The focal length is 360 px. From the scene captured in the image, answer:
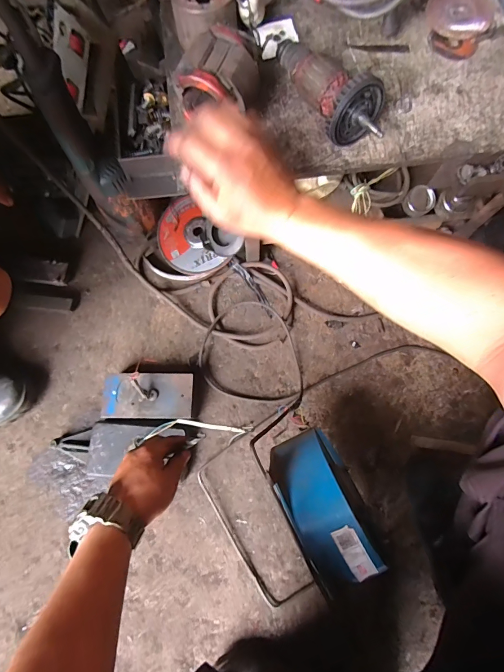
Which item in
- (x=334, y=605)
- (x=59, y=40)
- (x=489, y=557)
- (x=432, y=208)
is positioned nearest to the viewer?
(x=489, y=557)

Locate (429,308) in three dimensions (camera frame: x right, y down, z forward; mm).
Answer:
(156, -24, 316)

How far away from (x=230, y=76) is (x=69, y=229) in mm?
493

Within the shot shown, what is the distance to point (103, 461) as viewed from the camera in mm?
626

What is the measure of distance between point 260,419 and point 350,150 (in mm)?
467

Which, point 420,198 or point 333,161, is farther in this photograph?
point 420,198

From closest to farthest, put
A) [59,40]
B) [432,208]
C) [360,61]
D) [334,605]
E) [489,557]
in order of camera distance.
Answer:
[489,557] → [334,605] → [360,61] → [59,40] → [432,208]

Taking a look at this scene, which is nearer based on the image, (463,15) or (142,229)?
(463,15)

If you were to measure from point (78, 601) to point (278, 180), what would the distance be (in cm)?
42.3

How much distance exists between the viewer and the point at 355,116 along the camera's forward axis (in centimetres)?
42.2

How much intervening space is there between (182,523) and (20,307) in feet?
1.68

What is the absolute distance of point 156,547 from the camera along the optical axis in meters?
0.63

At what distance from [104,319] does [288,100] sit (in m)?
0.51

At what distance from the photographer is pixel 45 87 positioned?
17.28 inches

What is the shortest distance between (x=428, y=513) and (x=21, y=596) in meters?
0.71

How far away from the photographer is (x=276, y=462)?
0.49m

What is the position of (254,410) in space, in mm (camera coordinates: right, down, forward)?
(4, 143, 686)

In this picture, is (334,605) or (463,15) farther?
(463,15)

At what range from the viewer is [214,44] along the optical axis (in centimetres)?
40.8

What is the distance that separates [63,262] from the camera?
2.416 ft

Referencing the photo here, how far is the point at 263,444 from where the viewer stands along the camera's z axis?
67.1 cm

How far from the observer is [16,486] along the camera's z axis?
0.65 metres

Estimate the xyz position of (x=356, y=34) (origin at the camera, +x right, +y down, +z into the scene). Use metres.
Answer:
(0.147, -0.425, 0.507)
